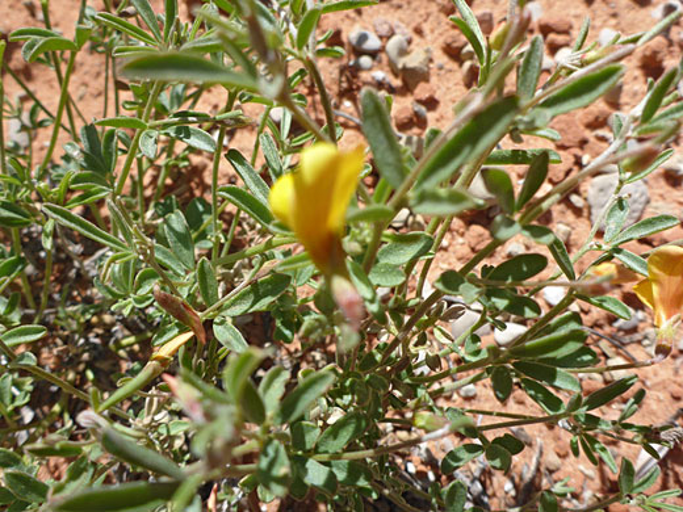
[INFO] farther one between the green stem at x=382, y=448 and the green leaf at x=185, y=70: The green stem.
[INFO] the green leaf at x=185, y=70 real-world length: 1.4 centimeters.
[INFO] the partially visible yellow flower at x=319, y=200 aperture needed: 0.8 centimeters.
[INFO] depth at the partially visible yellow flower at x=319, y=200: 8.4 centimeters.
